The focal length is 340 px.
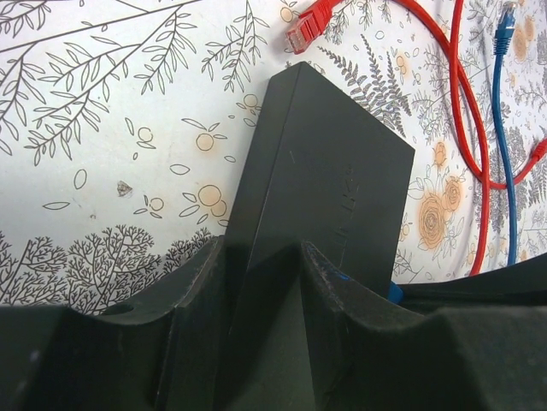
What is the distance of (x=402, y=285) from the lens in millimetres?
208

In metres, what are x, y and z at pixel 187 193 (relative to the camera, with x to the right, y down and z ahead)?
(-0.033, -0.006, 0.139)

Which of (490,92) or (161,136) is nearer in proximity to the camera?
(161,136)

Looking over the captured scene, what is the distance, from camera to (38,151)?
109mm

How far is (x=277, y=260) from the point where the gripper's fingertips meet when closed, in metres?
0.01

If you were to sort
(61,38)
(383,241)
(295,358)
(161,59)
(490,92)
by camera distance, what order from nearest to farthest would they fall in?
(61,38) < (161,59) < (295,358) < (383,241) < (490,92)

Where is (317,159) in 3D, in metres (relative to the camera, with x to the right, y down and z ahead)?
(0.023, -0.022, 0.153)

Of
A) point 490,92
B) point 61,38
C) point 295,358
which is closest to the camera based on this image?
point 61,38

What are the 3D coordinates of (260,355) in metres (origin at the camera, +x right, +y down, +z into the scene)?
(-0.003, 0.062, 0.141)

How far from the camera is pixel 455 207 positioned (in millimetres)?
268

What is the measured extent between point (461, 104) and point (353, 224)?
0.17 m

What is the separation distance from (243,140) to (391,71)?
127 millimetres

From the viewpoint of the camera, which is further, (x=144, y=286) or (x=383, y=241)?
(x=383, y=241)

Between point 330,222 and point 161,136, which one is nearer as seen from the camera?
point 161,136

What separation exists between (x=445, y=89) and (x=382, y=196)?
0.13 metres

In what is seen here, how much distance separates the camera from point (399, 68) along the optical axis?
0.729ft

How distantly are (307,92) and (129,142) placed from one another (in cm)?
7.8

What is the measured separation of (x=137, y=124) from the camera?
4.99 inches

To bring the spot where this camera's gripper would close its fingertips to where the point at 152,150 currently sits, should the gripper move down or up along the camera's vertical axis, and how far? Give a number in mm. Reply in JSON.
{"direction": "up", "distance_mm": 41}

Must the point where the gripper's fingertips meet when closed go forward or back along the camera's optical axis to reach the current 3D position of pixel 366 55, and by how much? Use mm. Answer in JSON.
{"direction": "forward", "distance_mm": 53}

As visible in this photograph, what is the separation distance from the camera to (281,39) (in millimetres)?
165

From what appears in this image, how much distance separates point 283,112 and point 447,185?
17.9 cm

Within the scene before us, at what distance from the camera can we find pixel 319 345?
9.6cm

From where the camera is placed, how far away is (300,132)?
147mm

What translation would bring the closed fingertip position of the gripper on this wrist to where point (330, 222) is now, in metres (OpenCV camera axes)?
(0.032, -0.011, 0.012)

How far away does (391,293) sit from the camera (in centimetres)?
20.0

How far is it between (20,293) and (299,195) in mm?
107
